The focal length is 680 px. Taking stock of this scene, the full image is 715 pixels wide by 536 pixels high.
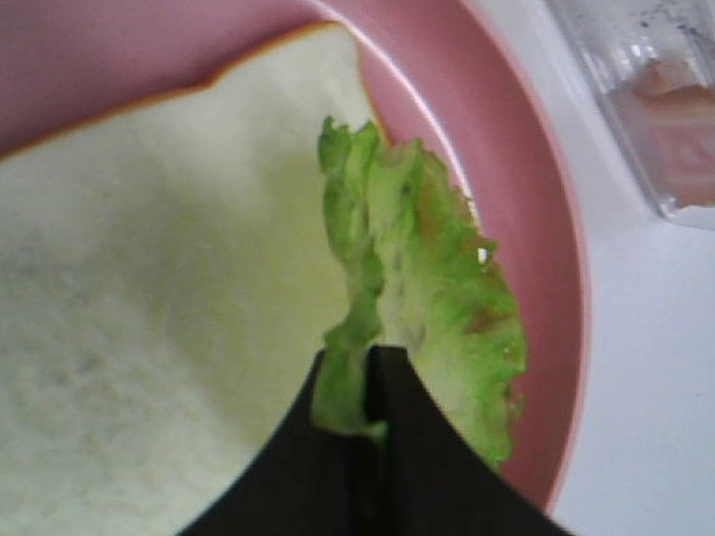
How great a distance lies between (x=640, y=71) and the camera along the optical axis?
0.694 ft

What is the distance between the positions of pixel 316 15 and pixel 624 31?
10.1 centimetres

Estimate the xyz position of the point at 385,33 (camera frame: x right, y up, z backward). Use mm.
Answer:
(7, 60, -171)

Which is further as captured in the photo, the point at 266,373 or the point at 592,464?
the point at 592,464

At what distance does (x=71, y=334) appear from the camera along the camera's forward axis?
0.134 meters

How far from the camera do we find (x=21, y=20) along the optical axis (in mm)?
142

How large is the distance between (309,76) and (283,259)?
0.139ft

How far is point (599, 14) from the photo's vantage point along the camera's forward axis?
0.211 metres

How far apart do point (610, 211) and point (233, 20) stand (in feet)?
0.479

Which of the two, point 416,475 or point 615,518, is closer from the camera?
point 416,475

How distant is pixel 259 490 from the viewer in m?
0.077

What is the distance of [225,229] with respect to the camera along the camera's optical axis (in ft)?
0.476

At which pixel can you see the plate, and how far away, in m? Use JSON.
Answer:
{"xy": [512, 180], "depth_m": 0.188}

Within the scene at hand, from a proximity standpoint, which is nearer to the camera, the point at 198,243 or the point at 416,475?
the point at 416,475

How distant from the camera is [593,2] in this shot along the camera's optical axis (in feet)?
0.690

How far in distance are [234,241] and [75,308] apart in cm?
3.4

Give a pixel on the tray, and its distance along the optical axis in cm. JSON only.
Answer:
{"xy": [692, 123], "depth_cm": 20.7}

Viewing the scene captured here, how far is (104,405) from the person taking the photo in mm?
139

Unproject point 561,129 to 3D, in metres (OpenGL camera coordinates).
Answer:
(0.068, 0.046, -0.226)
